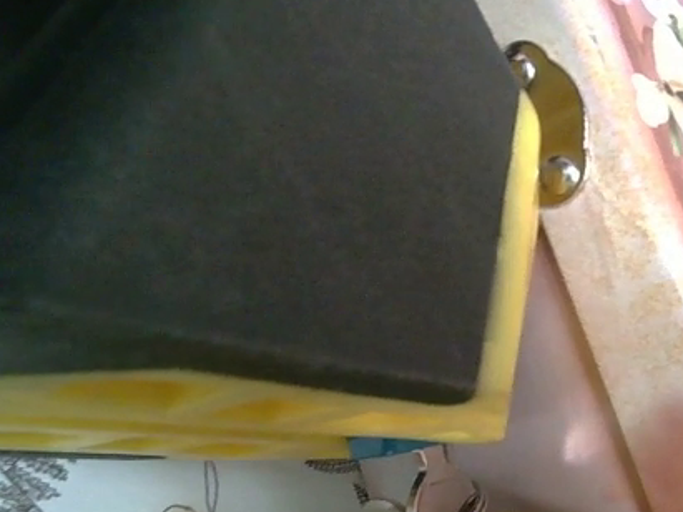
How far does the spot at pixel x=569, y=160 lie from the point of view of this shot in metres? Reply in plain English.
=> The spot at pixel x=569, y=160 has a depth from the camera of 0.08 metres.
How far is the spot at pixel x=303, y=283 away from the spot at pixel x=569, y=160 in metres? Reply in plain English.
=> Measured in 3D, the distance from the spot at pixel x=303, y=283 to the spot at pixel x=569, y=160 is 0.05 metres.
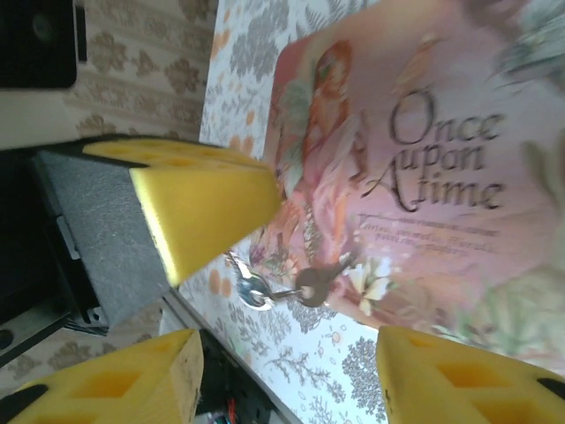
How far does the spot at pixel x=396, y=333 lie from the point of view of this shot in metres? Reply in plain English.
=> The spot at pixel x=396, y=333 has a depth from the camera of 0.08 metres.
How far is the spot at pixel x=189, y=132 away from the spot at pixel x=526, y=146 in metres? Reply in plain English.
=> Measured in 3D, the distance from the spot at pixel x=189, y=132 to the spot at pixel x=526, y=146 is 0.65 metres.
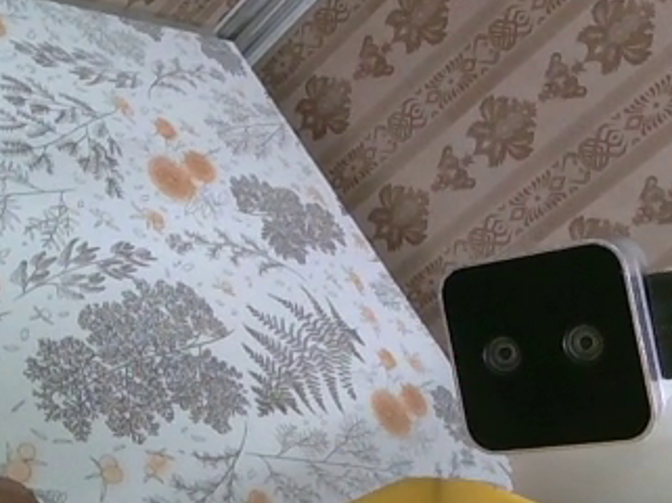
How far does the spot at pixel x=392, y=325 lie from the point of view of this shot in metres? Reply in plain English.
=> The spot at pixel x=392, y=325 has a depth from the camera of 0.71 metres.
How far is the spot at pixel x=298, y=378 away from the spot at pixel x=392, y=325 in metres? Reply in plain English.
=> Measured in 3D, the distance from the spot at pixel x=298, y=378 to the spot at pixel x=392, y=325 is 0.16 metres.
